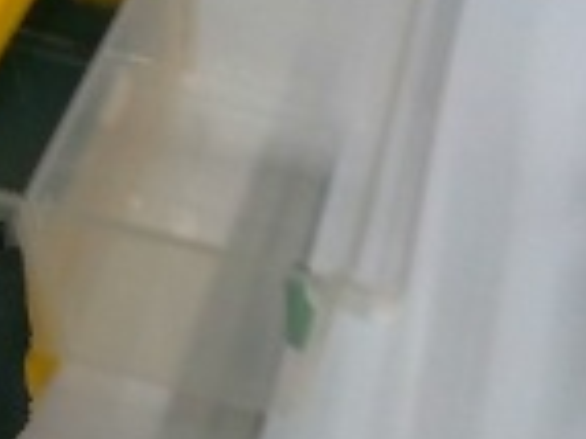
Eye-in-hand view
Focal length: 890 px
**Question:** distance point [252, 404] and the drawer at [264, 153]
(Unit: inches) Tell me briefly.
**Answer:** The Euclidean distance from point [252, 404] to the drawer at [264, 153] measures 4.3 in.

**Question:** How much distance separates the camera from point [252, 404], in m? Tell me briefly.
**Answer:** The camera is separated from point [252, 404] by 0.242 m.

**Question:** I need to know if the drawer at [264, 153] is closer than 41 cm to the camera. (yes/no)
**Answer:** yes

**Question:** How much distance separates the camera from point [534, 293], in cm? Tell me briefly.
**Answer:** The camera is separated from point [534, 293] by 30.1 cm.

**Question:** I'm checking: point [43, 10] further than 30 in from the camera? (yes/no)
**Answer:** no

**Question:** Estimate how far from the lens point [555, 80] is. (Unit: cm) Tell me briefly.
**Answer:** Point [555, 80] appears at a camera distance of 35.8 cm.

